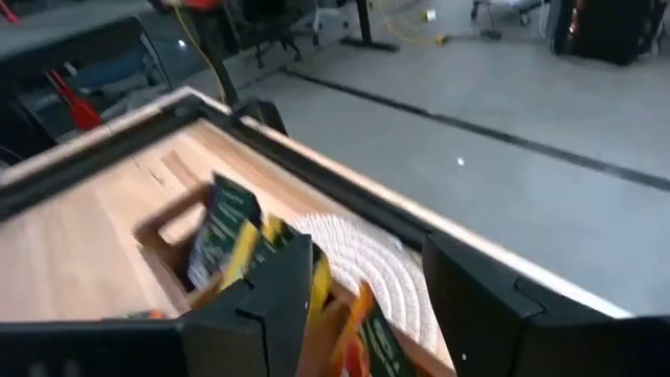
Need to know if the surface at column 515, row 49 is further from the camera than the surface at column 34, row 187. yes
Tell me which of the surface at column 92, row 307 and the surface at column 275, row 60 is more distant from the lens. the surface at column 275, row 60
Estimate the true distance between the surface at column 604, row 32 and the surface at column 515, row 49. Give it in centimeters. 57 cm
distance camera the surface at column 579, row 248
Give it in centimeters. 117 cm
Tell me how far into the scene the surface at column 58, row 23 sits, measured from the camera. Give it in centimeters. 77 cm
What distance is there between the surface at column 275, row 60 and the surface at column 92, row 307 (centimeters)? 345 cm
I want to know how far the surface at column 604, row 32 is from the camera. Give it in centimeters. 196 cm
Determine the distance from the surface at column 58, row 23 to the surface at column 34, row 187. Give it in centimeters. 54 cm
